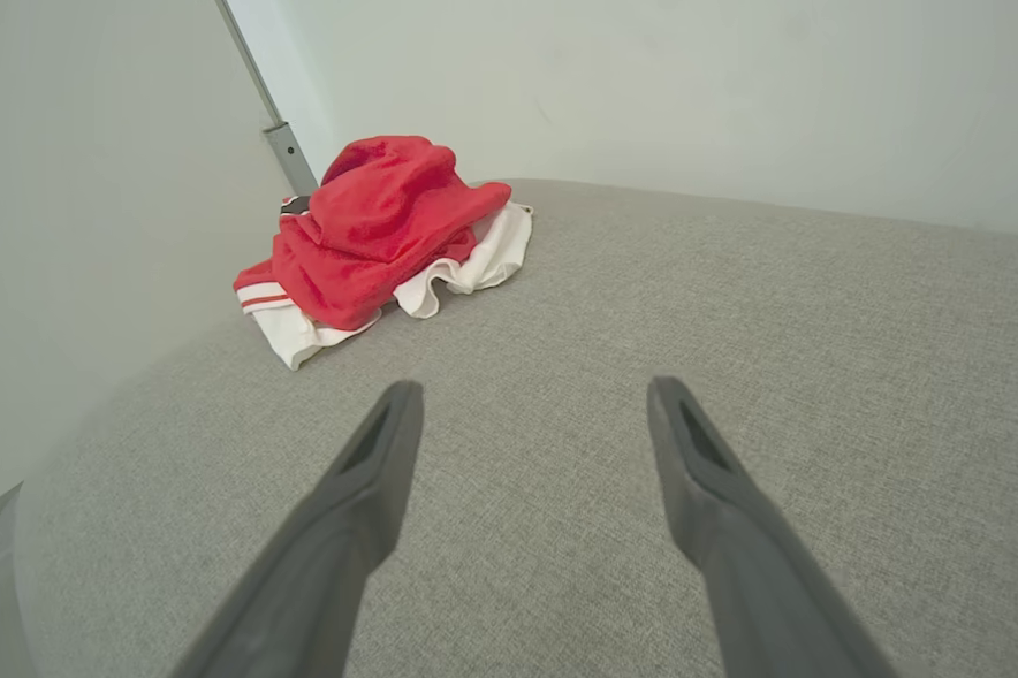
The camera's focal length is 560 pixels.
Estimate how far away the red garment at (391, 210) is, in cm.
39.3
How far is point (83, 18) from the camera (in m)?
0.735
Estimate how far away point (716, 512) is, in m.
0.080
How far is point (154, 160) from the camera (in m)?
0.844
